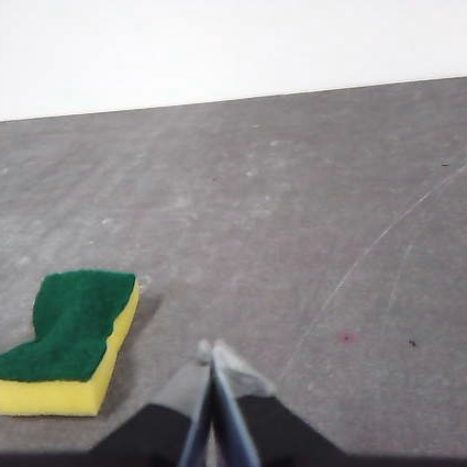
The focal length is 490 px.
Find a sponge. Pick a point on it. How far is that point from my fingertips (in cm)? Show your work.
Where the fingertips would meet: pixel (212, 357), depth ≈ 13.4 cm
Sponge: pixel (56, 374), depth ≈ 25.9 cm
Forward = object depth - fingertip depth = 25.9 - 13.4 = 12.5 cm
Right of the fingertips ≈ -8.2 cm
Down from the fingertips ≈ 3.3 cm
Total distance = √(forward² + right² + down²) = √(12.5² + (-8.2)² + 3.3²) = 15.3 cm
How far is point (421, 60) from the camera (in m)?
0.681
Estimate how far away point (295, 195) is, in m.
0.465
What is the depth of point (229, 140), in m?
0.614
